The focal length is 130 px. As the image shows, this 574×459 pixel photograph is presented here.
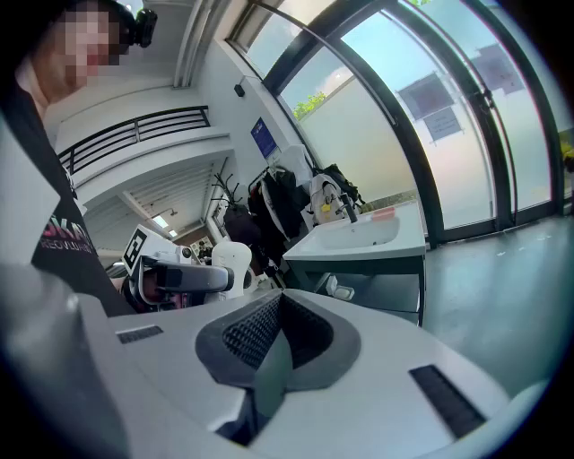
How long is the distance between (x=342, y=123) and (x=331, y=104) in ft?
0.830

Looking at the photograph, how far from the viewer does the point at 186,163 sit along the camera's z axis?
5.713 ft

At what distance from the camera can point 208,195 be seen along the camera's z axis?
3776 millimetres

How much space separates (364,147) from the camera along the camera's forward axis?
1.141 metres

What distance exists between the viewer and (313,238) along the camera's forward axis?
878mm

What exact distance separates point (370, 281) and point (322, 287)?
0.338 m

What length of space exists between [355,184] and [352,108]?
810 mm

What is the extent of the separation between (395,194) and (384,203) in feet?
0.492

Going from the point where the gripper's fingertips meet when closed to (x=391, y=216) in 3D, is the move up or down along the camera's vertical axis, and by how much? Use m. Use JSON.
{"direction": "up", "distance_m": 0.094}

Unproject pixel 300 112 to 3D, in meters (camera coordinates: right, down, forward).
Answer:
(0.193, -1.419, 1.413)

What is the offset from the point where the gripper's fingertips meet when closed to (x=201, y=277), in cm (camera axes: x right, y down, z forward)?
(-7.5, -0.1, 1.0)

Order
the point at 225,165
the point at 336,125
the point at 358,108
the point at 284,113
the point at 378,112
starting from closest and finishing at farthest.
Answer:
the point at 378,112 < the point at 358,108 < the point at 336,125 < the point at 284,113 < the point at 225,165

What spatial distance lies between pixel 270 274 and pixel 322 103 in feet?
6.696

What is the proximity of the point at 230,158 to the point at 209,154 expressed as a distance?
0.474 meters

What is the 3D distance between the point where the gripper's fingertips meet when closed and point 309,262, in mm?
596

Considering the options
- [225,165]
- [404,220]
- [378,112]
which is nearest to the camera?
[404,220]

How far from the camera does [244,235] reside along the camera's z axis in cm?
129.8

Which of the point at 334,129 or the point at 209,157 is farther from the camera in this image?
the point at 209,157

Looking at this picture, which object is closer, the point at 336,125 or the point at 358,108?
the point at 358,108

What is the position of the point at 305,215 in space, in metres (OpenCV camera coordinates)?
(0.203, -0.093, 1.314)

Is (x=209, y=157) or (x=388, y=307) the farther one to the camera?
(x=209, y=157)

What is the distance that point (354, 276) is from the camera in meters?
0.814

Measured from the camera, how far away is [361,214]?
0.774 metres

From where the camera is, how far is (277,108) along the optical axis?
55.11 inches

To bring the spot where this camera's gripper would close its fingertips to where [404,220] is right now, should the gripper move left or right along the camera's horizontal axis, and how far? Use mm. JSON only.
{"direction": "right", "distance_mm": 500}

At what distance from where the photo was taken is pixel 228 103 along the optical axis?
1.676 meters

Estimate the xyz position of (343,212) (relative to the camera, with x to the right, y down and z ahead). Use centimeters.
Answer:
(44.2, -9.8, 96.2)
